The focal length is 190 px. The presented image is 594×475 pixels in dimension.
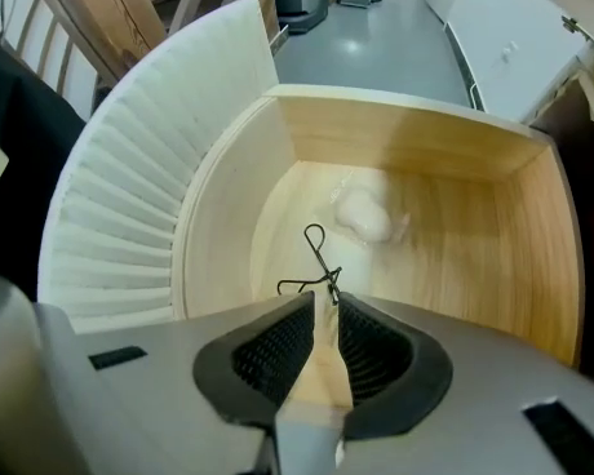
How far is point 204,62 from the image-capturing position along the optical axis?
8.9cm

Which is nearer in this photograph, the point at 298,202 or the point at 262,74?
the point at 262,74

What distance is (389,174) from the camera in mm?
203

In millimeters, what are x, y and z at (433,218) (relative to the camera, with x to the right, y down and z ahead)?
(155, -17, 189)

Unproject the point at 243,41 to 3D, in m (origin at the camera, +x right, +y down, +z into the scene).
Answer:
(-0.044, -0.131, 0.094)

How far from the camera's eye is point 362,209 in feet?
0.606

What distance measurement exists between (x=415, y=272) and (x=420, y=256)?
1.9 cm

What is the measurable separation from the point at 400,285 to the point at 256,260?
0.160 metres

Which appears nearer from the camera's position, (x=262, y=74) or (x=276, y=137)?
(x=262, y=74)

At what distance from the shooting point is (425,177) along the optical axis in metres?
0.194

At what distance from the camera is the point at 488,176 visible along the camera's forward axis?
6.15 inches

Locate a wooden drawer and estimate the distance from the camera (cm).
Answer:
(431,137), 13.6 cm

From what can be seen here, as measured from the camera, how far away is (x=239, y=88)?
119 mm

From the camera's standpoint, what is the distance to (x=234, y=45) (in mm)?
92

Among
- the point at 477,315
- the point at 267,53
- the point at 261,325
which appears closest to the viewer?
the point at 261,325

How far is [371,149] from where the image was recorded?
0.175m

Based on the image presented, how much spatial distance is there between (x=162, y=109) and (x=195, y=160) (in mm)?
44

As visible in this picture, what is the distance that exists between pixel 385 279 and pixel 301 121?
182mm

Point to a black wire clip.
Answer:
[326,275]
